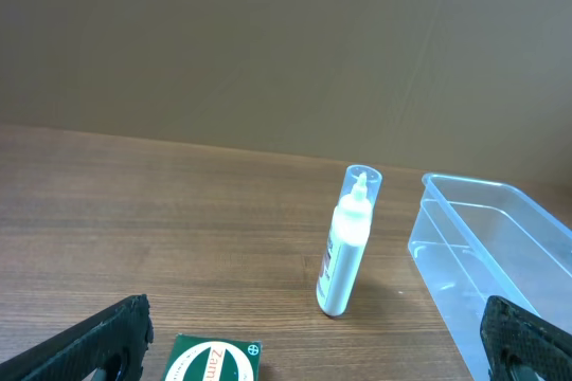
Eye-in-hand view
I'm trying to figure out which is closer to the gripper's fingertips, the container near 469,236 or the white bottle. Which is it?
white bottle
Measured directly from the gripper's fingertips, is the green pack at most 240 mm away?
Yes.
